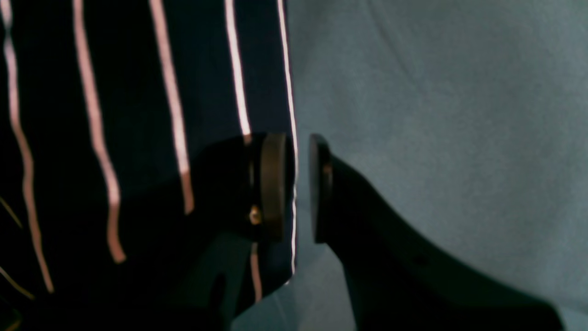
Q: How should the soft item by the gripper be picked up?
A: Pinch an edge gently
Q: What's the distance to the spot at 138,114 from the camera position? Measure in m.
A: 0.129 m
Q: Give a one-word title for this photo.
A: Stripes
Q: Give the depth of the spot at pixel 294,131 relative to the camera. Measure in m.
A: 0.144 m
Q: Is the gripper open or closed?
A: The gripper is slightly open, with a gap between its fingers.
